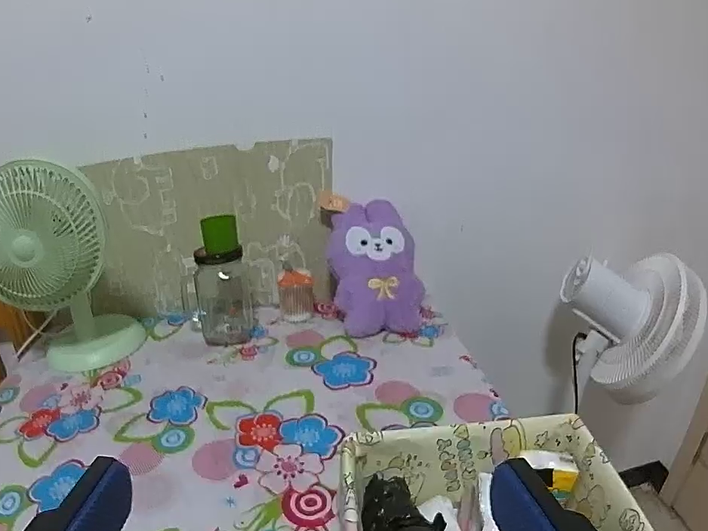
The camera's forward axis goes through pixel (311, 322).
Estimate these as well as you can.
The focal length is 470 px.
xyz of the purple plush bunny relative to the camera, in meters, axes x right, y up, z backward.
0.090, 0.118, -0.684
Find the white floor fan in the camera frame (x right, y up, z backward) and report its coordinates in meters.
0.579, 0.026, -0.648
